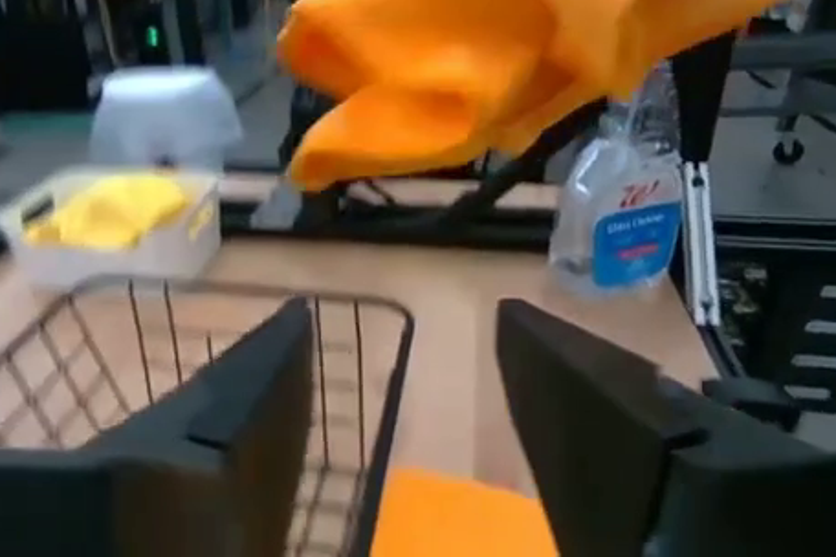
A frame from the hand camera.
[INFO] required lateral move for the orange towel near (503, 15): right
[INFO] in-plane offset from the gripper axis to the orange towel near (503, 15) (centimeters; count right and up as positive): (3.2, 5.6)
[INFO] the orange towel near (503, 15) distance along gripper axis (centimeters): 8.6
